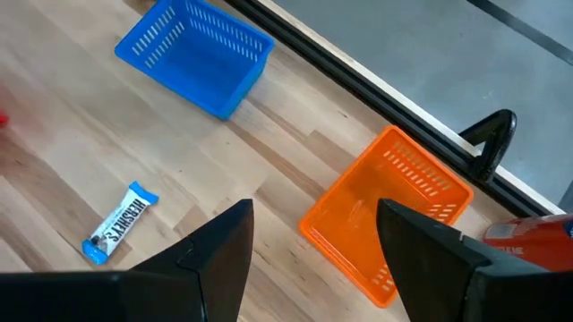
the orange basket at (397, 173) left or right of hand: Right
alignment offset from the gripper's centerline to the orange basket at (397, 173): 0.117 m right and 0.083 m down
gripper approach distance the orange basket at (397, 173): 0.234 m
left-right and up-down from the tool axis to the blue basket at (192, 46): 0.149 m left and 0.064 m up
